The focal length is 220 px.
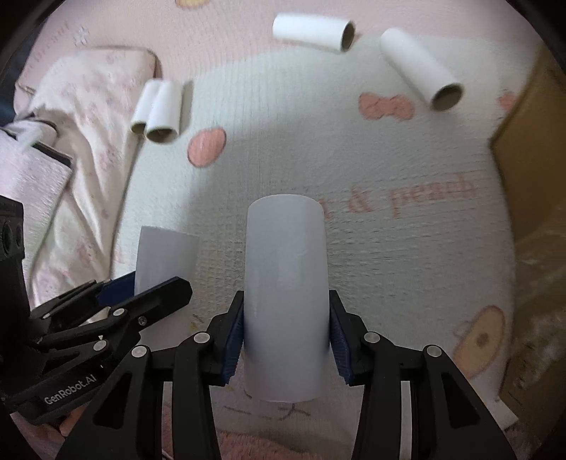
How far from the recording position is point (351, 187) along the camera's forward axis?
0.16 metres

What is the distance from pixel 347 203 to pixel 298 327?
10.6cm

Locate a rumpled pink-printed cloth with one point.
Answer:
(78, 117)

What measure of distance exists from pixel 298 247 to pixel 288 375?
0.202 ft

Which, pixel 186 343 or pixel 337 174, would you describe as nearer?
pixel 186 343

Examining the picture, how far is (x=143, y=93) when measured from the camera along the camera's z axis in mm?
247

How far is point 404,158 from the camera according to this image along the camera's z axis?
150 mm

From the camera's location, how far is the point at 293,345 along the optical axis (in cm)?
8.9

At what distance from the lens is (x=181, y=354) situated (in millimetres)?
66

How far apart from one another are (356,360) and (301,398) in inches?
1.45

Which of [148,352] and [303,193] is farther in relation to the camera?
[303,193]

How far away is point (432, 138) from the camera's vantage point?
0.14 m

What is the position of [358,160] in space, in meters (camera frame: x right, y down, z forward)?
(0.063, -0.064, 0.165)

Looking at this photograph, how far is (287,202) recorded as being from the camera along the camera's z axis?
111 mm

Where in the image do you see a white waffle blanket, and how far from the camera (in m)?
[389,170], 0.154 m

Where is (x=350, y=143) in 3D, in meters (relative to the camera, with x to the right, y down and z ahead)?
(0.059, -0.082, 0.170)

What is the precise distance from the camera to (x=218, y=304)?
0.638 feet

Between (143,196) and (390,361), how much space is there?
1.073ft

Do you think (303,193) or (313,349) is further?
(303,193)
